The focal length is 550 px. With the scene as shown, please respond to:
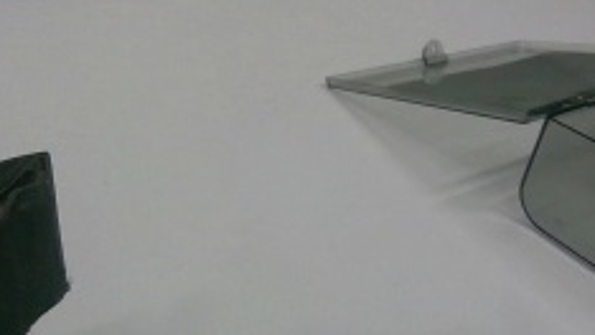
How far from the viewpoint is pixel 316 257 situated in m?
0.188

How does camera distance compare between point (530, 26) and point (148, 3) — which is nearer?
point (148, 3)

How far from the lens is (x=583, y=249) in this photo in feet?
0.682

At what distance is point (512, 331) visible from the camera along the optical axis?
173 mm

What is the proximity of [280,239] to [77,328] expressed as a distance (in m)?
0.071

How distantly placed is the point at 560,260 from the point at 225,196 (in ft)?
0.410

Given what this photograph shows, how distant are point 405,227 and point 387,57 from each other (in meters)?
0.161

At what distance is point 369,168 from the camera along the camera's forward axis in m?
0.236

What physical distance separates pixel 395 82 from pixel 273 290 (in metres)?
0.166

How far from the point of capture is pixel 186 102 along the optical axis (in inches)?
10.24

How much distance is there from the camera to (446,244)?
202 millimetres

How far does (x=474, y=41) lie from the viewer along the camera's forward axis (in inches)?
15.16

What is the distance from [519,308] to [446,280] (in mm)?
24

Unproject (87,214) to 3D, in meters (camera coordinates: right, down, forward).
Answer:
(-0.073, 0.016, 0.189)

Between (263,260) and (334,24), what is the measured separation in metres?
0.234

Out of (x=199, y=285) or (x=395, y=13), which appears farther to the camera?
(x=395, y=13)

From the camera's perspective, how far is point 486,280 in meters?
0.190

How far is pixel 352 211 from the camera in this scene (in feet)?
0.691

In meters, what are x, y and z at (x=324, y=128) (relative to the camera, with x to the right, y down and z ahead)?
(0.012, -0.018, 0.258)

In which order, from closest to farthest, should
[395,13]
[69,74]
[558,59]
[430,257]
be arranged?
1. [430,257]
2. [69,74]
3. [558,59]
4. [395,13]

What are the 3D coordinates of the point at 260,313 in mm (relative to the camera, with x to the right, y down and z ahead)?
(-11, 44, 165)

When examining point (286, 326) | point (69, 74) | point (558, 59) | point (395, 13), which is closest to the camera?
point (286, 326)

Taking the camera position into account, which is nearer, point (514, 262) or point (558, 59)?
point (514, 262)
